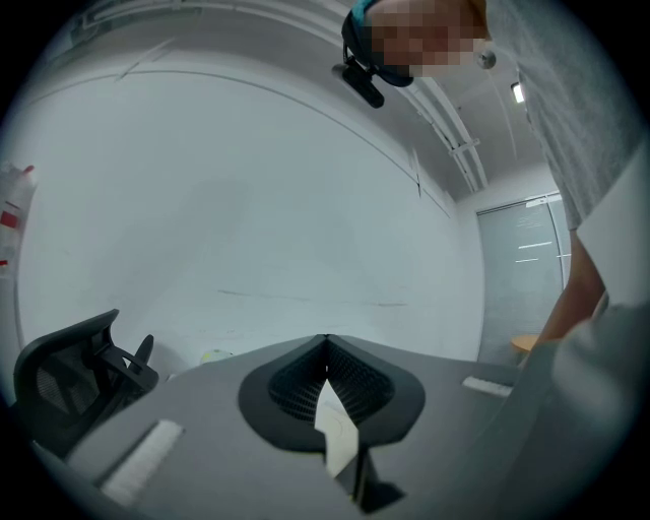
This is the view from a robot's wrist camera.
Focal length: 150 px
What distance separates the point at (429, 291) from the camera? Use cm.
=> 112.3 cm
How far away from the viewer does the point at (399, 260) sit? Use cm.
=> 91.7 cm
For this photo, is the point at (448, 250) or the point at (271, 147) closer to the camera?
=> the point at (271, 147)
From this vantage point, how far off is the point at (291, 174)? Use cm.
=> 58.3 cm
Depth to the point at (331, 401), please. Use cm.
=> 57.4 cm
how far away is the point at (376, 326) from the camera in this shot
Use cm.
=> 77.8 cm
